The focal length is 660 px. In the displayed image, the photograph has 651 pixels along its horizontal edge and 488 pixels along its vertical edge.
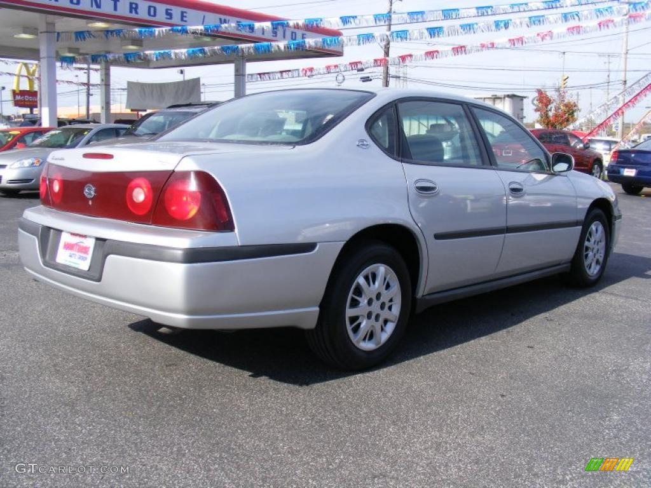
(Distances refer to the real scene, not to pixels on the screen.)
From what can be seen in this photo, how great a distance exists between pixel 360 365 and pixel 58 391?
1.50 meters

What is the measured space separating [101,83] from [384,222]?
2341 cm

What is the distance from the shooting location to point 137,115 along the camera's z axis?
47.7 m

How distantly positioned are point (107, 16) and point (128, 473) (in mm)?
16600

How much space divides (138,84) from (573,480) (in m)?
26.9

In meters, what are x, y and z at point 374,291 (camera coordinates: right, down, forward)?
(0.26, 0.25, 3.50)

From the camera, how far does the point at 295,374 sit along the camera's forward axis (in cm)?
344

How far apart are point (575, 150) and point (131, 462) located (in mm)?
17729

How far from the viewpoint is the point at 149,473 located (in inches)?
95.8

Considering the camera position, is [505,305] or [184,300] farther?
[505,305]

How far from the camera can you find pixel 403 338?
4.13 meters

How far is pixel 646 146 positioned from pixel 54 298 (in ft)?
44.6

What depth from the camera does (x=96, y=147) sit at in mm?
3441

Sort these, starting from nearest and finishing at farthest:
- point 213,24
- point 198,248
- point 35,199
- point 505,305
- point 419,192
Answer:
point 198,248, point 419,192, point 505,305, point 35,199, point 213,24

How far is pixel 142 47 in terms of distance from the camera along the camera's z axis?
22938 mm

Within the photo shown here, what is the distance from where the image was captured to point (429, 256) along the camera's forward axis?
377 cm

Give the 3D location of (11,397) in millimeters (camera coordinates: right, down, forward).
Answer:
(-1452, 711, 3043)

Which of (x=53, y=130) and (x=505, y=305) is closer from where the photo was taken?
(x=505, y=305)

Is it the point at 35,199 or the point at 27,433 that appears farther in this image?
the point at 35,199

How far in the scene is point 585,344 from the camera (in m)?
4.09

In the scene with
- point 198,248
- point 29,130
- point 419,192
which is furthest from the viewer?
point 29,130

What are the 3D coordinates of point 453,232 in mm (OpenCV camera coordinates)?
(757, -66, 3883)

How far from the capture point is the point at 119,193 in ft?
10.2
